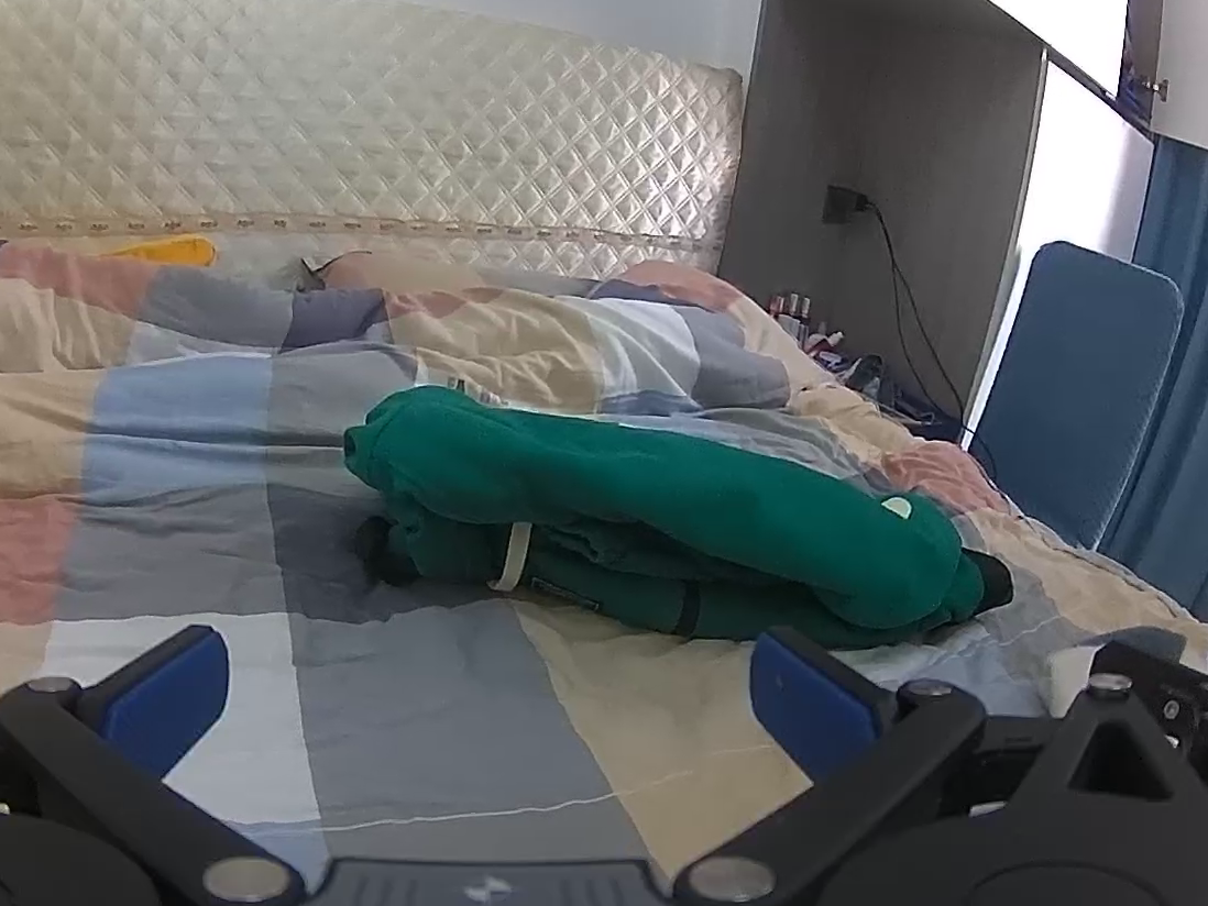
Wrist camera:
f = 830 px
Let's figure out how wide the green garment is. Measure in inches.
Somewhere near 5.5 inches.
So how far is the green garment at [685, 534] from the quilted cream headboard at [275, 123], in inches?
38.4 inches
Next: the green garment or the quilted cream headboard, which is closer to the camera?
Pretty sure it's the green garment.
